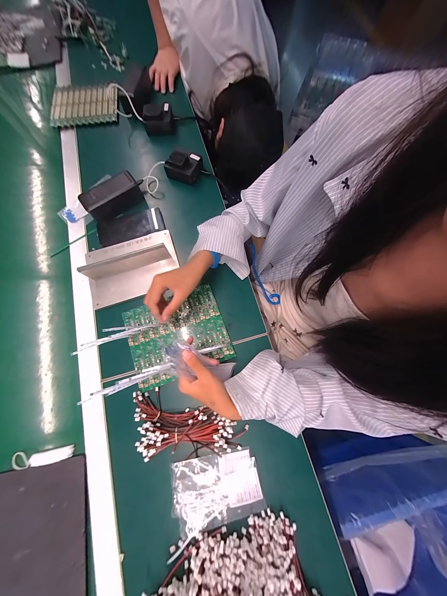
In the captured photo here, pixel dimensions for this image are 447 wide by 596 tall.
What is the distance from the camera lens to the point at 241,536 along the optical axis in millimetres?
303

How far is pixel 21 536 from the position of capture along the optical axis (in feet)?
1.00

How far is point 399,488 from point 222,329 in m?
0.60

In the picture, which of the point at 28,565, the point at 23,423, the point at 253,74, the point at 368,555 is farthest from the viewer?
the point at 23,423

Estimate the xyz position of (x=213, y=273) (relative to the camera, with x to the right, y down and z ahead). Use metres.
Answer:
(-0.024, -0.055, 0.423)

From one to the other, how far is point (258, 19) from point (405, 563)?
1649mm

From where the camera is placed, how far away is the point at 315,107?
0.87 meters

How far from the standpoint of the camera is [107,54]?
22.77 inches

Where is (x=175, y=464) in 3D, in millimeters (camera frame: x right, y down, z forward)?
(-84, 291, 328)

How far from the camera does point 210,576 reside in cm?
27.2

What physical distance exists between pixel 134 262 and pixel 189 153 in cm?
30.5

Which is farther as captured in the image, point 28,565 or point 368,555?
point 368,555

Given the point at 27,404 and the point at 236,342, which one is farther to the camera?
the point at 27,404

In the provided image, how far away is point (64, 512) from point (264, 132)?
91.5cm

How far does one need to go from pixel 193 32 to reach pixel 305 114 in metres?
0.67

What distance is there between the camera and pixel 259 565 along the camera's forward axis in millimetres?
269

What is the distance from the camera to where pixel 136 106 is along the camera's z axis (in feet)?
1.66

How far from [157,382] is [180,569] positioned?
0.929ft

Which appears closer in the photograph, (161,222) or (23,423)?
(161,222)

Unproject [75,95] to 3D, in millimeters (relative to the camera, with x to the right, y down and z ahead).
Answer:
(-426, -583, 541)

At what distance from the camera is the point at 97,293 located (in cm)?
40.0

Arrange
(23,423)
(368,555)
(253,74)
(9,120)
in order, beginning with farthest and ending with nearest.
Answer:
(23,423)
(9,120)
(368,555)
(253,74)

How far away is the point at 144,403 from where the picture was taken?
1.165ft
